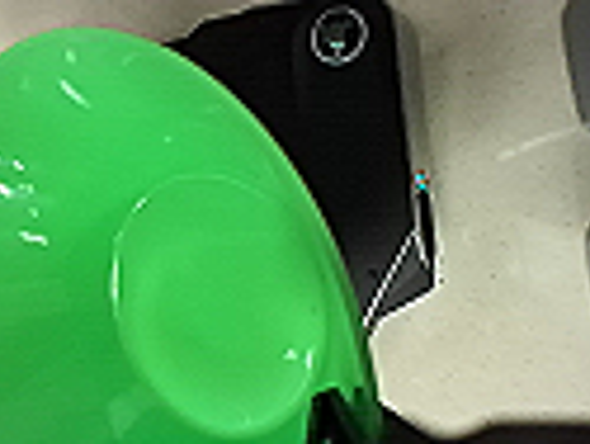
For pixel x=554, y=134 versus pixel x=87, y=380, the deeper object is pixel x=554, y=134.
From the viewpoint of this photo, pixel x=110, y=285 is 18cm away.
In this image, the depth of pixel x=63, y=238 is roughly 18cm.
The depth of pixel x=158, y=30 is 79cm.
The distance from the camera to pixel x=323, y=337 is 15cm.
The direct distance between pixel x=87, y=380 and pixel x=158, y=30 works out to 77cm.
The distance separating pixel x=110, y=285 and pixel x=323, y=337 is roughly 10cm.
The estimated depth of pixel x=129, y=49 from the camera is 14cm.
